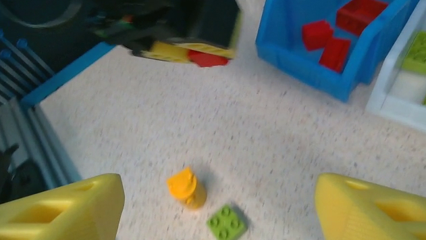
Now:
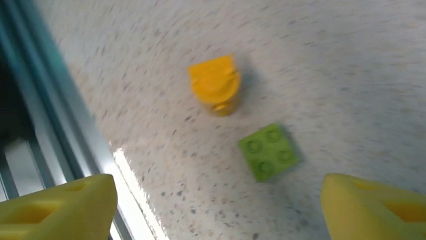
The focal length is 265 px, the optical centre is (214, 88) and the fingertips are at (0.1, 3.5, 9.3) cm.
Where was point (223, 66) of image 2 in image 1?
[186, 173]
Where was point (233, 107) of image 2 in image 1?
[203, 201]
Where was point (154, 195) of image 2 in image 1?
out of view
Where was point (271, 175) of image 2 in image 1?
[228, 238]
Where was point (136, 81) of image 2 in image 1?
[140, 199]
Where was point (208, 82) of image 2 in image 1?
[179, 185]
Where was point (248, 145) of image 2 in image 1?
[211, 221]
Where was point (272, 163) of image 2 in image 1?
[226, 229]
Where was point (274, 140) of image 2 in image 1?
[226, 214]
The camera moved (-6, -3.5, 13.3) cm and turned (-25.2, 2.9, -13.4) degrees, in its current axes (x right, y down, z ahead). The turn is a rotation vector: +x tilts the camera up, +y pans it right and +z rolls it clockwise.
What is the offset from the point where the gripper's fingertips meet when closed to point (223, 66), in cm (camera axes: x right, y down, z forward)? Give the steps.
In image 1: (186, 173)
Lens distortion: small
Corrected for the turn = (186, 173) rotated by (25.2, -2.9, 13.4) degrees = (169, 45)
Disparity in x = 169 − 223 = -54 px
Pixels from centre = 169 − 214 = -45 px
Depth = (focal length × move right − pixels from centre × move ahead) / disparity = (265 × (-6) − (-45) × 13.3) / (-54) = (-1590 − (-598.5)) / (-54) = -991.5 / (-54) = 18.4 cm
Right of the camera = (x − centre x) × depth / focal length = (223 − 214) × 18.4 / 265 = 0.6 cm
Down from the camera = (y − centre y) × depth / focal length = (66 − 88) × 18.4 / 265 = -1.5 cm
From the fingertips = (right, down, depth) − fingertips = (0.6, -1.5, 18.4) − (0.1, 3.5, 9.3) = (0.5, -5.0, 9.1) cm
If I closed now, would that point be between the fingertips? no
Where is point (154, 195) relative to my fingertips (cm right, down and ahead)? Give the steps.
In image 1: out of view, so can't triangulate
Estimated depth ≈ 20.2 cm
Right of the camera = (x − centre x) × depth / focal length = (154 − 214) × 20.2 / 265 = -4.6 cm
Down from the camera = (y − centre y) × depth / focal length = (195 − 88) × 20.2 / 265 = 8.2 cm
From the fingertips = (right, down, depth) − fingertips = (-4.6, 8.2, 20.2) − (0.1, 3.5, 9.3) = (-4.7, 4.7, 10.9) cm
If I closed now, would that point be between the fingertips? no
